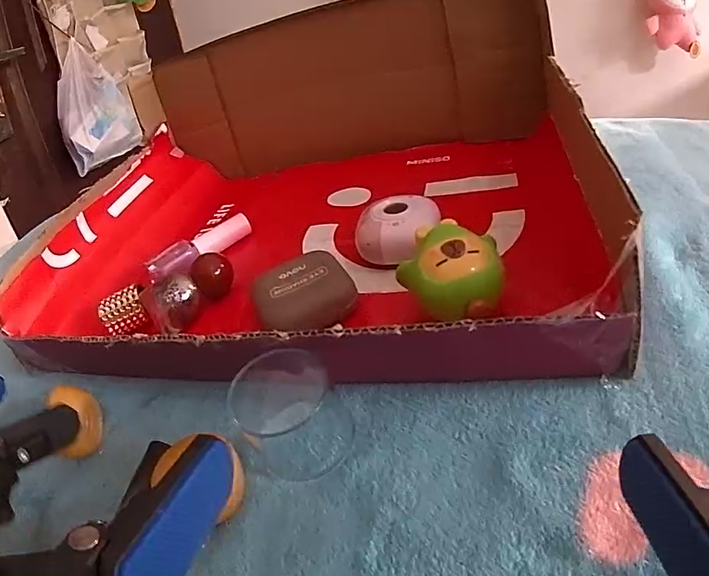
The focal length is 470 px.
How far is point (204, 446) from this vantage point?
0.104 meters

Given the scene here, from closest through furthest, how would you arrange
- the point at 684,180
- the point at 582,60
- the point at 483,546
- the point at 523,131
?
the point at 483,546 < the point at 684,180 < the point at 523,131 < the point at 582,60

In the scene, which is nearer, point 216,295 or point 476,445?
point 476,445

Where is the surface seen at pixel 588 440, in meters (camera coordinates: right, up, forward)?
(0.078, -0.052, 0.139)

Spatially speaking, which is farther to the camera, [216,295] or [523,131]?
[523,131]

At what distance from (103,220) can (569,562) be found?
383mm

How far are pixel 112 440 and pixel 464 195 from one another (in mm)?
255

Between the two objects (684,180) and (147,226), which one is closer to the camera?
(684,180)

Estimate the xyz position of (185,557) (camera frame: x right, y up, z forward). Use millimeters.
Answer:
(-37, -55, 82)

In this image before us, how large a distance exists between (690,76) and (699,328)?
1.270 m

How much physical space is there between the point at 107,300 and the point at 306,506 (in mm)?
185

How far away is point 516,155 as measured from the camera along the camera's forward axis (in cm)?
32.6

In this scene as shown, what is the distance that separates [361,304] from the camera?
0.228 metres

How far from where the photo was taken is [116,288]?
31.1cm

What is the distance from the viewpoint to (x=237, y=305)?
0.256m

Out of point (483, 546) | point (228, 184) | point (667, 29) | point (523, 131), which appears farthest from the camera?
point (667, 29)

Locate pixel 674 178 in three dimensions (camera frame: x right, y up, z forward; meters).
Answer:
(0.218, 0.079, 0.263)

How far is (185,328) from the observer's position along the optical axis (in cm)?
24.8

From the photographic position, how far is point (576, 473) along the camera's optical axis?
131 millimetres

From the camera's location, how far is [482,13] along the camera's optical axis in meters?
0.295

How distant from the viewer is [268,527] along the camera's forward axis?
0.484 feet

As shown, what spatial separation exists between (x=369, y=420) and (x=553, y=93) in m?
0.242

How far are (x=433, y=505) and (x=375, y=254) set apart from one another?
0.135m
